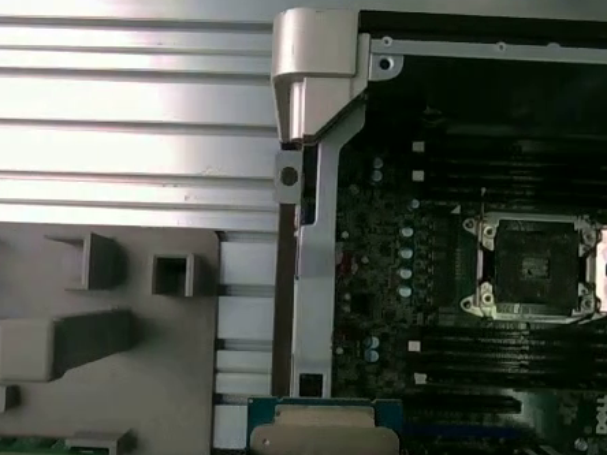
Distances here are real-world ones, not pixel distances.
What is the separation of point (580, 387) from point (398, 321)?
133 millimetres

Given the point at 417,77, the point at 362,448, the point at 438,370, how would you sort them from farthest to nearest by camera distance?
the point at 438,370
the point at 417,77
the point at 362,448

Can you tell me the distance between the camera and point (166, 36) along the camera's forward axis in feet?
1.374

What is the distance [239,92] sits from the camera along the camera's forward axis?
414mm

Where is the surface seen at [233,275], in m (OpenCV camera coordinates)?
(-0.052, 0.036, 0.399)

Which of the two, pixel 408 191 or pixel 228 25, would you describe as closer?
pixel 408 191

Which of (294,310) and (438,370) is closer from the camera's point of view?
(294,310)

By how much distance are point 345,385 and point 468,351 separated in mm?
88

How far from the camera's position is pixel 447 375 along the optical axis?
370mm

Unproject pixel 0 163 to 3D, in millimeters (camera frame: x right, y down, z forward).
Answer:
(-229, -49, 407)

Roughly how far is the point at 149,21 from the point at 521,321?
0.352 meters

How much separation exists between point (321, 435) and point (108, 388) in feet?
0.920

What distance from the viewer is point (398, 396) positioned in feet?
1.206

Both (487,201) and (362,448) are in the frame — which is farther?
(487,201)

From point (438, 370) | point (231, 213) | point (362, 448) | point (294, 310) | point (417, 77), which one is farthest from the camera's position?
point (231, 213)

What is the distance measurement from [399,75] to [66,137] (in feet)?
0.908

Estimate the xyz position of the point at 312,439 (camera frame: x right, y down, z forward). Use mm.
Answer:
(2, 60, 149)

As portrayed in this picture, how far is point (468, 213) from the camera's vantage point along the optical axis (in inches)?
15.07

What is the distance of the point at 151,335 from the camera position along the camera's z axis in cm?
38.7

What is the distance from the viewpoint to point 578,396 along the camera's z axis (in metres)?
0.370

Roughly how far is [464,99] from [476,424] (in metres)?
0.216

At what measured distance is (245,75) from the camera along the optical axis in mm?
416

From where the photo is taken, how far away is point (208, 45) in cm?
41.8
